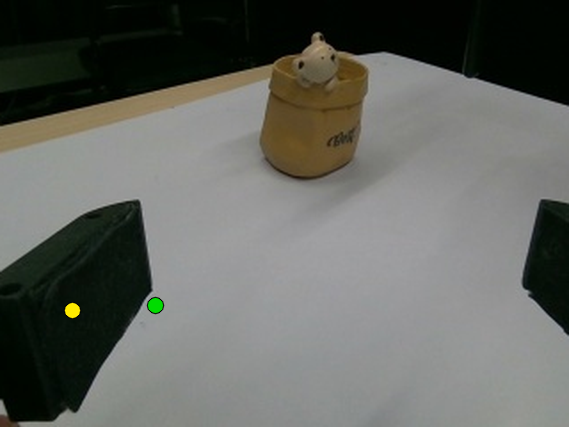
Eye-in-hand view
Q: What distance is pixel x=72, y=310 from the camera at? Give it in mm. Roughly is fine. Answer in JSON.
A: {"estimate_mm": 68}
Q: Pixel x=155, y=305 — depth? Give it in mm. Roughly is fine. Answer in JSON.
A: {"estimate_mm": 202}
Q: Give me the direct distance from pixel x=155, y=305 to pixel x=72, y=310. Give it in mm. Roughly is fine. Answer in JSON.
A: {"estimate_mm": 141}
